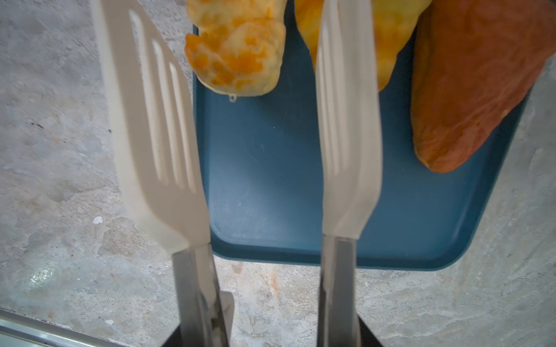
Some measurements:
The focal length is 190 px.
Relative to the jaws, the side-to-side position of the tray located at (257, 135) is 0.006 metres left.
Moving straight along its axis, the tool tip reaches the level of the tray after 0.104 metres.
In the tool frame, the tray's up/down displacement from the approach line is 0.050 metres up.
